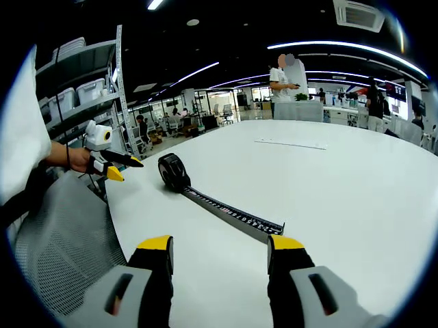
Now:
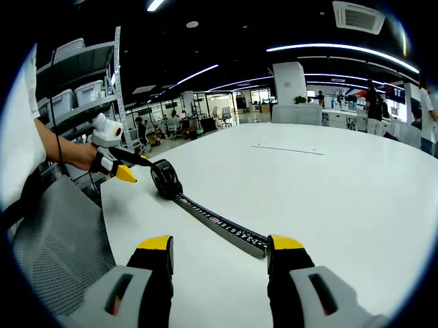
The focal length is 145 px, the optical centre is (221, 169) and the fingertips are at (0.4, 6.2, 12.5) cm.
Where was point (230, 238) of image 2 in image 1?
[241, 226]
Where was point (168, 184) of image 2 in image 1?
[176, 177]
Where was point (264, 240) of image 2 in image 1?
[275, 227]
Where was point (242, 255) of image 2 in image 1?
[253, 242]
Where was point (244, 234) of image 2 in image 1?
[255, 222]
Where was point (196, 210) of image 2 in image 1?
[205, 202]
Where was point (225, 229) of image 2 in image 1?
[236, 218]
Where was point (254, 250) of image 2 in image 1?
[265, 236]
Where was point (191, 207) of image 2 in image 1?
[201, 199]
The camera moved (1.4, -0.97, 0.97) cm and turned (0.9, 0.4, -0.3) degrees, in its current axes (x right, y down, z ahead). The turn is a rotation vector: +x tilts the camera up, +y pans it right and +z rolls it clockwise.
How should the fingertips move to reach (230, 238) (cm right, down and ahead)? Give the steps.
Same point in image 1: (241, 226)
Lens distortion: small
With the camera's turn undone = (241, 226) rotated by (-0.9, -0.4, 0.3) degrees = (240, 229)
Shift in x = 240 - 230 = 10 px
Pixels from centre = 240 - 221 = 19 px
Depth = (focal length * move right - pixels from centre * move ahead) / shift = (145 * 1.4 - 19 * 0.97) / 10 = (203 - 18.43) / 10 = 184.57 / 10 = 18.5 cm
Right of the camera ≈ 1.3 cm
Down from the camera ≈ 9.5 cm
Offset = (right, down, depth) - fingertips = (1.3, 9.5, 18.5) - (0.4, 6.2, 12.5) = (0.9, 3.3, 6.0) cm
Is that point where the fingertips would close? no
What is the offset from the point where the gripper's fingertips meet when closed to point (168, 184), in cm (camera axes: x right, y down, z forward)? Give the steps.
Same point in image 1: (176, 177)
Lens distortion: small
With the camera's turn undone = (176, 177) rotated by (-0.9, -0.4, 0.3) degrees = (175, 179)
Shift in x = 175 - 168 = 7 px, too small to triangulate
Estimated depth ≈ 30.4 cm
Right of the camera ≈ -11.8 cm
Down from the camera ≈ 3.3 cm
Offset = (right, down, depth) - fingertips = (-11.8, 3.3, 30.4) - (0.4, 6.2, 12.5) = (-12.2, -2.9, 17.9) cm
Is that point where the fingertips would close? no
